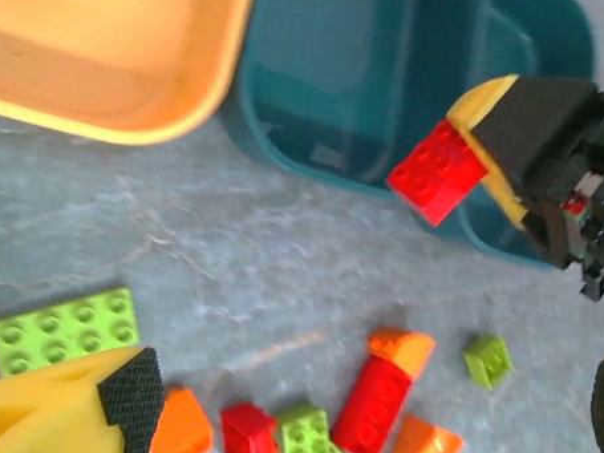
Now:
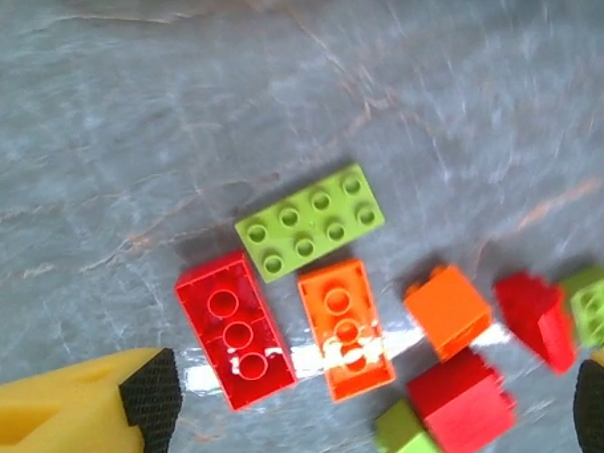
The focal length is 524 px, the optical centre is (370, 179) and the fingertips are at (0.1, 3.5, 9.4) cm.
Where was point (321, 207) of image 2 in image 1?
[83, 320]
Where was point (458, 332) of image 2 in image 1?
out of view
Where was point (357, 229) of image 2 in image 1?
[112, 344]
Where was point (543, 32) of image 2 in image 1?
[300, 213]
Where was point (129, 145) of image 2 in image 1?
out of view
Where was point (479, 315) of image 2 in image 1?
[202, 438]
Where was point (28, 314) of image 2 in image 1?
out of view
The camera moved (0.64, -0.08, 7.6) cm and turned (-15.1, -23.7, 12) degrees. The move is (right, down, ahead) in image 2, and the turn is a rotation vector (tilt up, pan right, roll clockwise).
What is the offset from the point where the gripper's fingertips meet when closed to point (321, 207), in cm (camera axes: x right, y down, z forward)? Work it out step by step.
Same point in image 1: (83, 320)
Lens distortion: small, but the point shifts too little to triangulate reliably
Depth ≈ 24.2 cm
Right of the camera = (x - centre x) * depth / focal length = (321 - 370) * 24.2 / 524 = -2.3 cm
Down from the camera = (y - centre y) * depth / focal length = (207 - 179) * 24.2 / 524 = 1.3 cm
Offset = (right, down, depth) - fingertips = (-2.3, 1.3, 24.2) - (0.1, 3.5, 9.4) = (-2.4, -2.2, 14.8) cm
Between the fingers? no
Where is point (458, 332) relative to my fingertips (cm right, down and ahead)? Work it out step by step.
Same point in image 1: out of view, so can't triangulate
Depth ≈ 24.1 cm
Right of the camera = (x - centre x) * depth / focal length = (458 - 370) * 24.1 / 524 = 4.0 cm
Down from the camera = (y - centre y) * depth / focal length = (332 - 179) * 24.1 / 524 = 7.0 cm
Offset = (right, down, depth) - fingertips = (4.0, 7.0, 24.1) - (0.1, 3.5, 9.4) = (3.9, 3.5, 14.7) cm
Between the fingers? no
